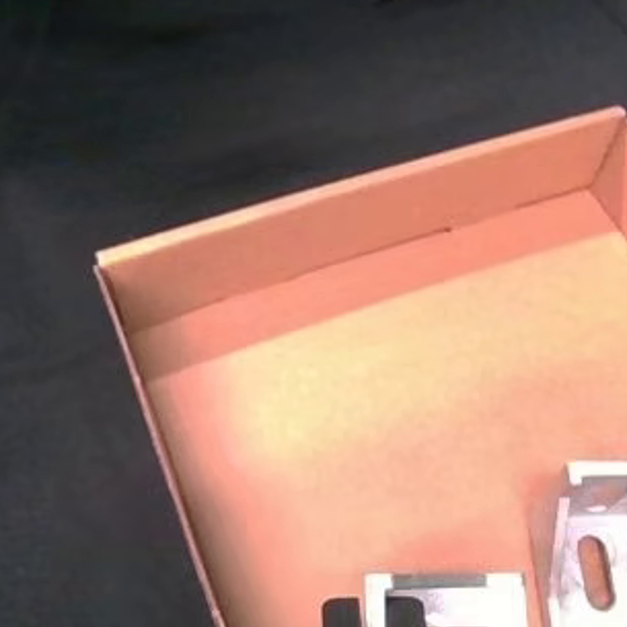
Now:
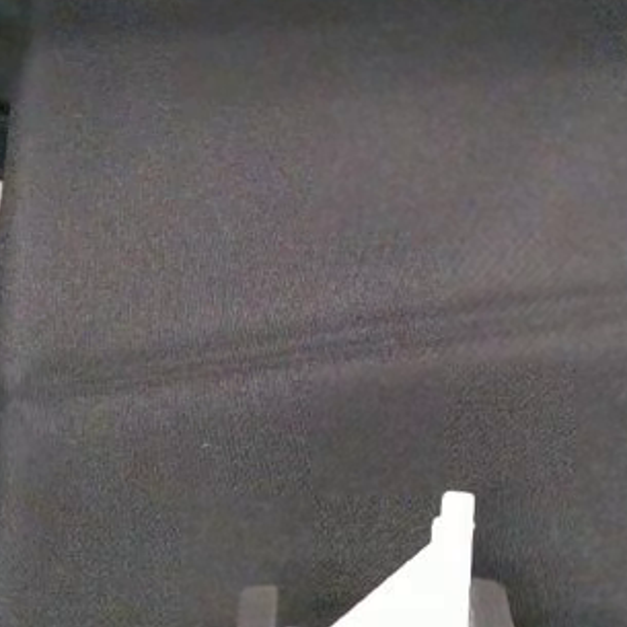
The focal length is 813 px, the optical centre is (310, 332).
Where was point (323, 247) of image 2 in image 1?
out of view
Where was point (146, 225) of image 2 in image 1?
out of view
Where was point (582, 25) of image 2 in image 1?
out of view
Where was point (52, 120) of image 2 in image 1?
out of view
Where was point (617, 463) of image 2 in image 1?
out of view
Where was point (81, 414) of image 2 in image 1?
out of view
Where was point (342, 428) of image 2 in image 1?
out of view
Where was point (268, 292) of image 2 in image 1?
out of view
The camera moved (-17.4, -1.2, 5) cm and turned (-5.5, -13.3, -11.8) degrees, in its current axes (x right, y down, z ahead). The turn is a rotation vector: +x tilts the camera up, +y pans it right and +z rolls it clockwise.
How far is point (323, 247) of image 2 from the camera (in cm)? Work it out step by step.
Match in image 1: out of view, so can't triangulate
Estimated depth ≈ 24.7 cm
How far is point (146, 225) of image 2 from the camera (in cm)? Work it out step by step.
Match in image 1: out of view, so can't triangulate
Estimated depth ≈ 25.5 cm
